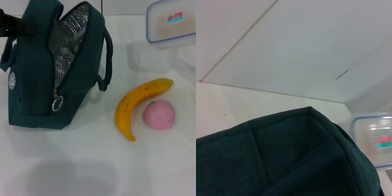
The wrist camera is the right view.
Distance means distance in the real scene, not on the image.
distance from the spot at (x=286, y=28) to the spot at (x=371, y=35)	9.5 inches
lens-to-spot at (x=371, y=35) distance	22.5 inches
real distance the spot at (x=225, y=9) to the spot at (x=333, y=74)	15.5 inches
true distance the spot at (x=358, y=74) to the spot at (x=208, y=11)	20.6 inches
